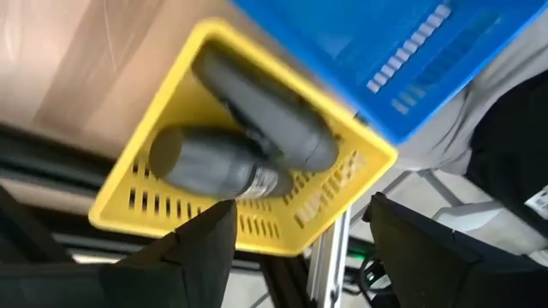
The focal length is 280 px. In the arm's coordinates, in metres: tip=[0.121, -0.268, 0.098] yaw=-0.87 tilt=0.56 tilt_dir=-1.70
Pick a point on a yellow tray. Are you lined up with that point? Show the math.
Yellow tray: pixel (136, 201)
Spot straight below the gripper: (254, 127)
Offset right in the image ≈ -0.071 m
Offset up in the image ≈ -0.037 m
Image right, in the arm's axes = (cos(yaw), sin(yaw)) = (cos(-0.87), sin(-0.87)) = (0.645, -0.764)
Image up, in the arm's axes = (-sin(yaw), cos(yaw)) = (0.764, 0.645)
Move = offset right × image right + offset up × image up = -0.071 × (0.645, -0.764) + (-0.037) × (0.764, 0.645) = (-0.074, 0.030) m
New position = tip + move = (0.121, -0.268) + (-0.074, 0.030) = (0.047, -0.238) m
Distance to move = √((-0.074)² + 0.030²) = 0.080 m
Lined up (within 0.02 m)? 0.080 ≥ 0.02, so no
